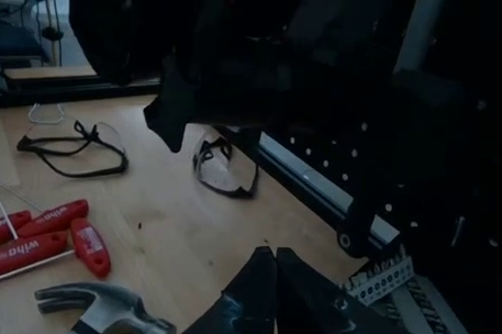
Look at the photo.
Question: Report the depth value at the red handle at (22,252).
[A] 31 cm [B] 69 cm
Answer: [A]

Question: How should I move, left or right, to get my gripper in line with the red handle at (22,252)?
[A] right [B] left
Answer: [B]

